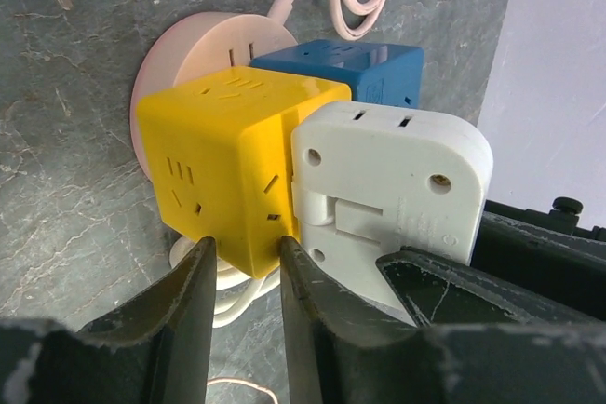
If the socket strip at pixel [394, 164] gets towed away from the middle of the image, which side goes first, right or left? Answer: right
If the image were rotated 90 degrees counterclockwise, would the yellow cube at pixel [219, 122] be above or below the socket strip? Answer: below
